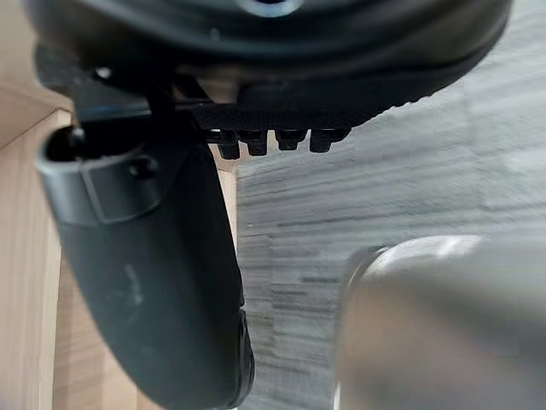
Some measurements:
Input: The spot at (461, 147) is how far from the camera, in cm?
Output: 50.5 centimetres or so.
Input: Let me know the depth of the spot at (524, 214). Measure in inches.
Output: Estimated at 17.5 inches.
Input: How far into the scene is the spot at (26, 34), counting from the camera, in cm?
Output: 28.1 centimetres or so.
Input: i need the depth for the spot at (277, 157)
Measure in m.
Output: The depth is 0.726 metres.
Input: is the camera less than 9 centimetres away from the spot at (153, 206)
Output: yep
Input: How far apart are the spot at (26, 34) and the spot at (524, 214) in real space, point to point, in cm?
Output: About 76.0 centimetres, straight-line.
